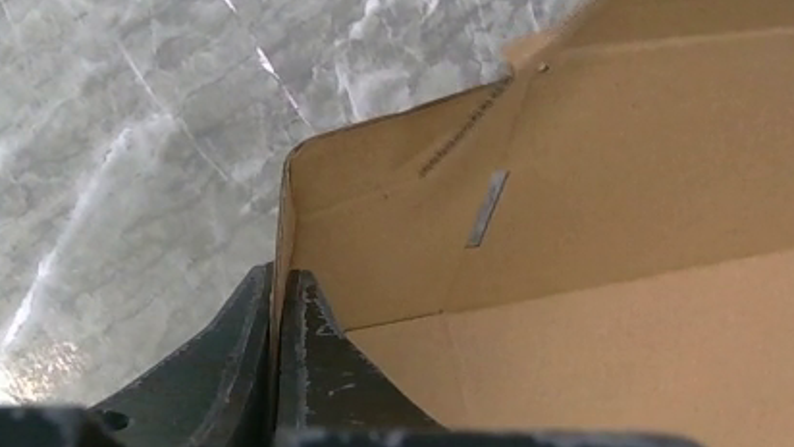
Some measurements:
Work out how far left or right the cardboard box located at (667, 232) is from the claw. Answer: Right: 4.1 inches
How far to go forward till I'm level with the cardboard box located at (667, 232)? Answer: 1.9 inches
